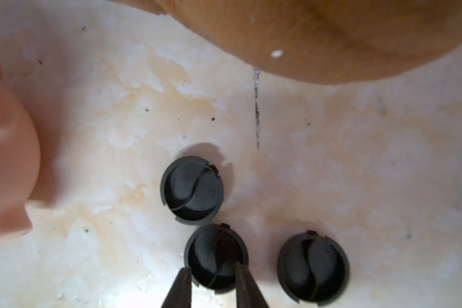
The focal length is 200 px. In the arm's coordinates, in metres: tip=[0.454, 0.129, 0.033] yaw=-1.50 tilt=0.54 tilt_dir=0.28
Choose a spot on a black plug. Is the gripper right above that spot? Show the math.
Black plug: at (215, 258)
Spot straight below the gripper: (216, 268)
Error right in the image ≈ 0.000 m
Error up in the image ≈ 0.005 m
Image right, in the arm's axes = (cos(yaw), sin(yaw)) = (cos(-1.50), sin(-1.50)) = (0.071, -0.997)
Image up, in the arm's axes = (-sin(yaw), cos(yaw)) = (0.997, 0.071)
Move = error right × image right + error up × image up = 0.000 × (0.071, -0.997) + 0.005 × (0.997, 0.071) = (0.005, 0.000) m
New position = tip + move = (0.454, 0.129) + (0.005, 0.000) = (0.459, 0.129) m
Distance to move = √(0.005² + 0.000²) = 0.005 m
Lined up (within 0.02 m)? 0.005 < 0.02, so yes
